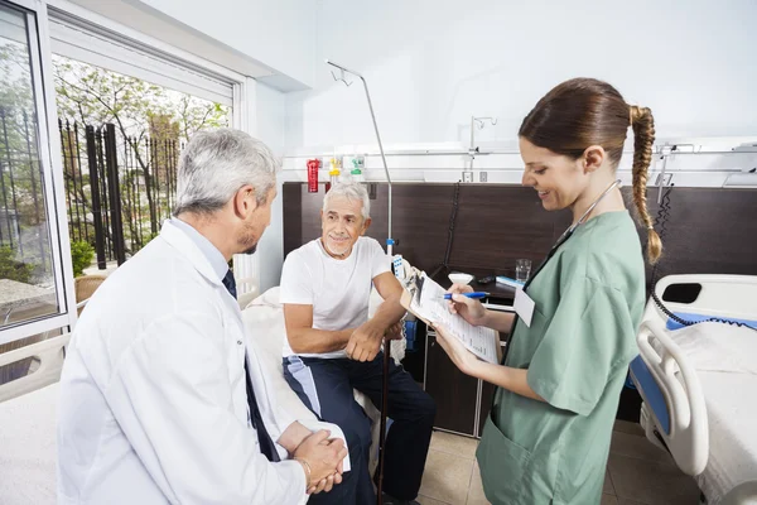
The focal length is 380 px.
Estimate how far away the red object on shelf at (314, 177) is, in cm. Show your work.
Endpoints: (313, 158), (313, 193)
Real span ≈ 24.4 cm
Span in the image = 193 - 158 = 35 px
Depth = focal length × real span / span in the image = 380 × 24.4 / 35 = 264.9 cm
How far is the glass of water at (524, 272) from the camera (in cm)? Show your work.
Endpoints: (524, 258), (522, 282)
Real span ≈ 14.9 cm
Span in the image = √((524 - 522)² + (282 - 258)²) = 24 px
Depth = focal length × real span / span in the image = 380 × 14.9 / 24 = 235.9 cm
